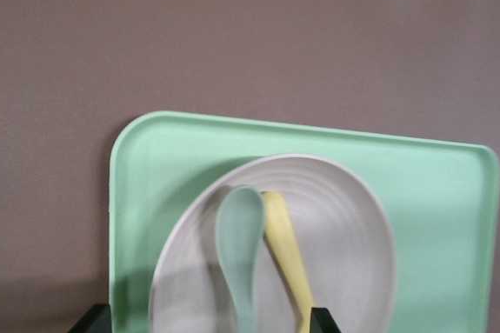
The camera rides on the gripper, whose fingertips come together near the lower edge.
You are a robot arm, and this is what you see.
The TCP must translate sideways to align with the tray at (436,188), by 8.0 inches right.
In the left-right direction, the spoon at (240,216) is displaced from the claw by 0.6 inches right.
To be aimed dead at the spoon at (240,216), I should move in my camera view up.
The separation between the fingertips and the plate at (338,218) measures 5.5 inches.
The fingertips would come level with the tray at (436,188) after a forward move of 6.3 inches.
